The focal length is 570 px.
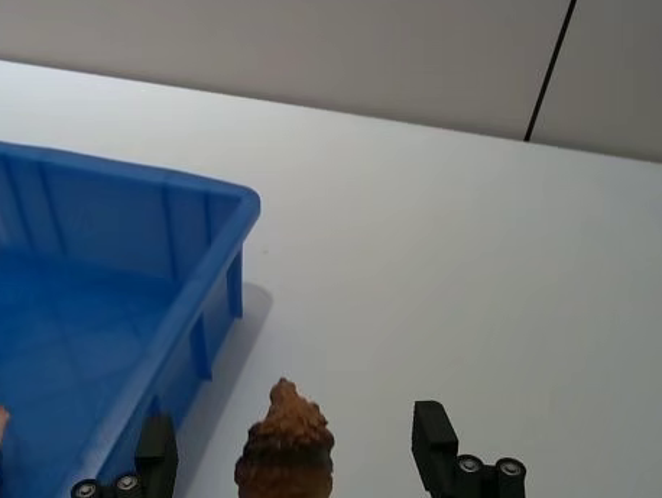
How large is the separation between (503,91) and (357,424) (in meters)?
0.343

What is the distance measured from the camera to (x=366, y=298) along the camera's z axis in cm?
34.1

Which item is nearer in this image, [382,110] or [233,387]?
[233,387]

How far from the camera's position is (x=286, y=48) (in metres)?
0.518

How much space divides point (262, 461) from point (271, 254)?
0.194m

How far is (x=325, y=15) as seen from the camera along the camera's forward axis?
1.623 feet

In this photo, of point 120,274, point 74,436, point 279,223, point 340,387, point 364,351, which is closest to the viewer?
point 74,436

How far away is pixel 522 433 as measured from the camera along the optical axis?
27.8cm

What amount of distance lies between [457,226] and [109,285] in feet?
0.775

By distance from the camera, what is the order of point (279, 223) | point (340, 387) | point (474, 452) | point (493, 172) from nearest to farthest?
point (474, 452), point (340, 387), point (279, 223), point (493, 172)

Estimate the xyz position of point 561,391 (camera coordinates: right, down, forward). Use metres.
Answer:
(0.118, 0.074, 0.301)

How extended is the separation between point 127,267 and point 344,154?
214 millimetres

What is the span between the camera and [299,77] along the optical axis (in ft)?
1.744

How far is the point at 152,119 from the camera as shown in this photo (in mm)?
497

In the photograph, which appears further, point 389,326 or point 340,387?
point 389,326

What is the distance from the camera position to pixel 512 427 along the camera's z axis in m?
0.280

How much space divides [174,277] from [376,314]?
0.394ft

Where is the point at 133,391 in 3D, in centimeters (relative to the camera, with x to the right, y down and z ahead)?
(-6.8, 4.9, 18.9)

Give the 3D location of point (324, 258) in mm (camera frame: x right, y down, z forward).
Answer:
(-5, 6, 366)

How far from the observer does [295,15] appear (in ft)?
1.638

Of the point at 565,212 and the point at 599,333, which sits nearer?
the point at 599,333

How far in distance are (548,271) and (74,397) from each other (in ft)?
0.959

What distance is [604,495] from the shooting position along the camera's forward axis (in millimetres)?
257
